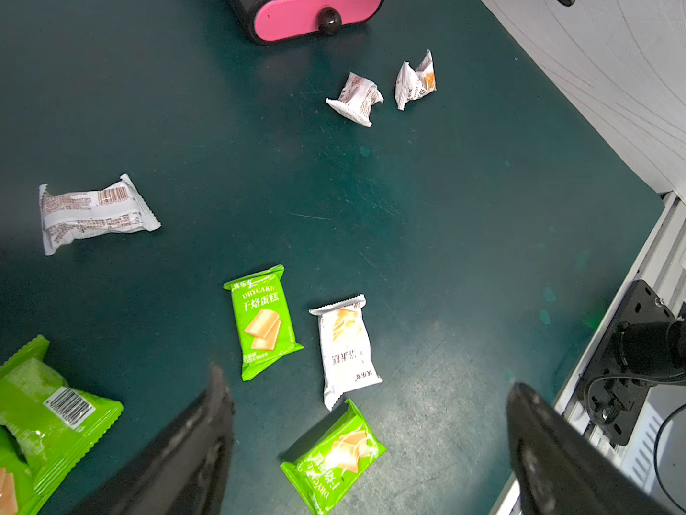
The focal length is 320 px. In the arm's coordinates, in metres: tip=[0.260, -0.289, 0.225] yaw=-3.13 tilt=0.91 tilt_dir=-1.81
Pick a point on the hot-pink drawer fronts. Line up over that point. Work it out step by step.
Hot-pink drawer fronts: at (285, 14)
Spot straight below the gripper: (297, 378)
Gap right in the picture ≈ -0.049 m
Gap up in the picture ≈ 0.348 m
Picture right, in the arm's axes = (cos(yaw), sin(yaw)) = (cos(-3.13), sin(-3.13)) = (-1.000, -0.012)
Picture up, in the arm's axes = (-sin(yaw), cos(yaw)) = (0.012, -1.000)
Move = gap right × picture right + gap up × picture up = -0.049 × (-1.000, -0.012) + 0.348 × (0.012, -1.000) = (0.053, -0.347) m
Target = tip + move = (0.260, -0.289) + (0.053, -0.347) = (0.313, -0.636) m
Length of the move = √(0.053² + (-0.347)²) = 0.351 m
Lined up to begin with (within 0.02 m)? 0.351 ≥ 0.02, so no
